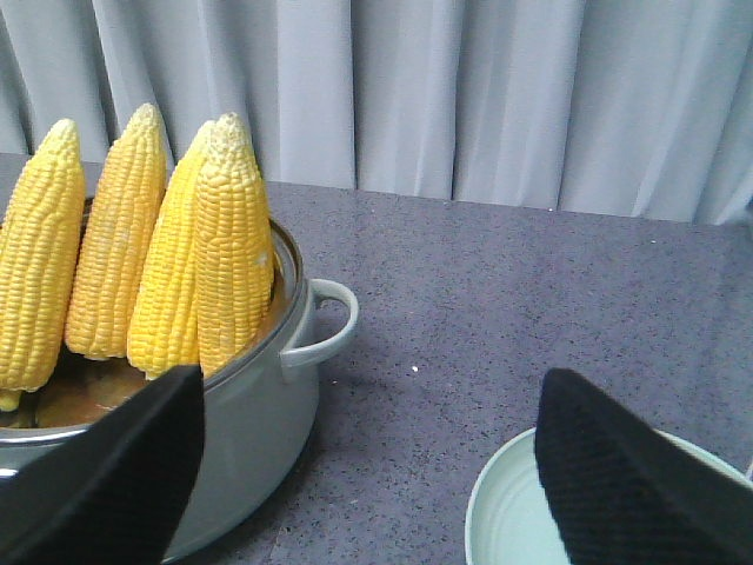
What's farther from the viewpoint: the pot at (262,397) or the corn at (132,181)?
Options: the corn | the pot
the corn
how long the corn at (132,181) is?
Options: 48 millimetres | 179 millimetres | 93 millimetres
179 millimetres
